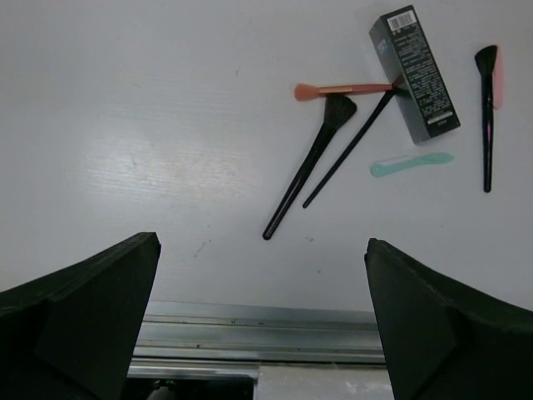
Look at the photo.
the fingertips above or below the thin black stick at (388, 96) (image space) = Below.
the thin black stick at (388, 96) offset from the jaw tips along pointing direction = 31.1cm.
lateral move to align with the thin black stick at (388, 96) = Right 13.9cm.
